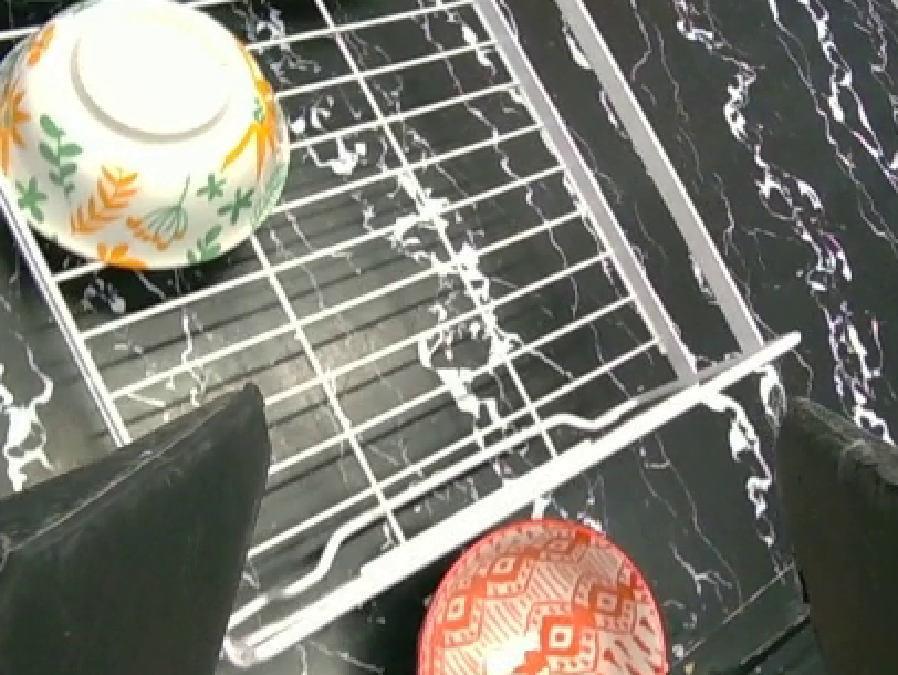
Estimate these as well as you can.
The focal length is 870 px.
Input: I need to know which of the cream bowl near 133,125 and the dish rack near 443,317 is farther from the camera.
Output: the dish rack
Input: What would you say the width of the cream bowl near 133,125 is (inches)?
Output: 4.1 in
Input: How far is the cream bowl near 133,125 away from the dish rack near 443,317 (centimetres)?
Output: 18.9 cm
